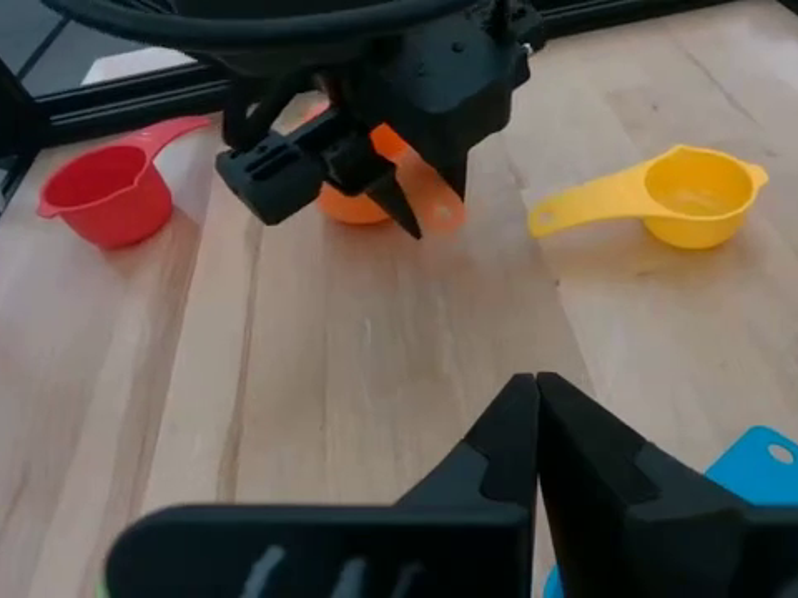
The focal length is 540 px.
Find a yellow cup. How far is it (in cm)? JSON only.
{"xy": [694, 188], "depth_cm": 33.9}
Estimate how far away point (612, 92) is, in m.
0.444
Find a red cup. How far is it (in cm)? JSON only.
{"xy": [123, 208], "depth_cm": 37.0}
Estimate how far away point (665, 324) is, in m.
0.292
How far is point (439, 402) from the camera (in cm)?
27.8
